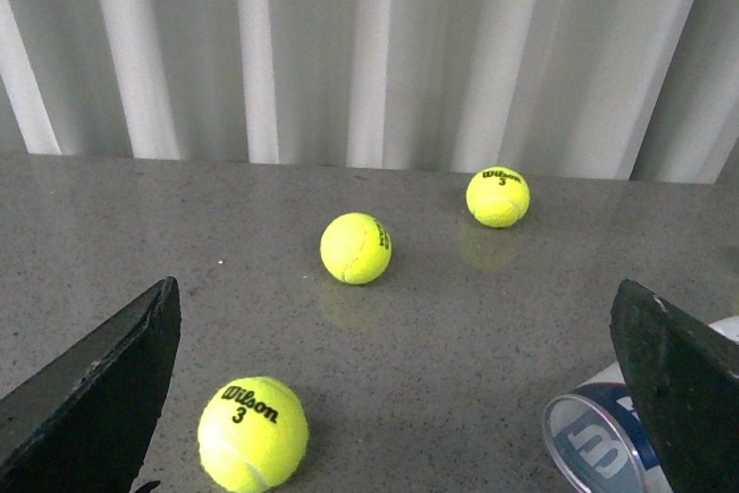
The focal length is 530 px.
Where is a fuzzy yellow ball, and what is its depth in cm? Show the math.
Position in the image: (254, 426)
Opposite edges: (214, 396), (291, 474)
Apparent size = sqrt((291 - 214)^2 + (474 - 396)^2) = 110 px
Real size ≈ 6.5 cm
Distance = focal length * real size / apparent size = 530 * 6.5 / 110 = 31.3 cm
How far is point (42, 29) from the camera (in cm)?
61.0
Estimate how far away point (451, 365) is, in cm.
42.6
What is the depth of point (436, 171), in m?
0.725
